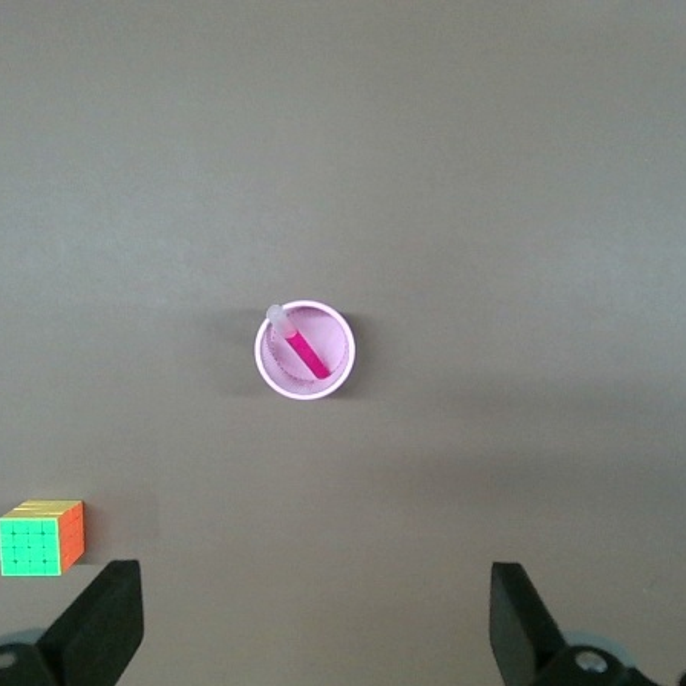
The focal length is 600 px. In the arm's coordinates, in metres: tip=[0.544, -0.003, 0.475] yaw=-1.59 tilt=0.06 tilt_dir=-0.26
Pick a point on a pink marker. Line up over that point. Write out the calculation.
Pink marker: pixel (282, 325)
Where the gripper would land: (339, 416)
Offset right in the picture ~ -0.049 m
Offset up in the picture ~ 0.094 m
Picture right, in the arm's axes = (cos(yaw), sin(yaw)) = (cos(-1.59), sin(-1.59)) = (-0.019, -1.000)
Picture up, in the arm's axes = (-sin(yaw), cos(yaw)) = (1.000, -0.019)
Move = offset right * picture right + offset up * picture up = -0.049 * (-0.019, -1.000) + 0.094 * (1.000, -0.019) = (0.095, 0.047) m
Goal = tip + move = (0.544, -0.003) + (0.095, 0.047) = (0.639, 0.044) m
Distance to move = sqrt(0.095**2 + 0.047**2) = 0.106 m
Already lined up (within 0.02 m)? 0.106 >= 0.02, so no
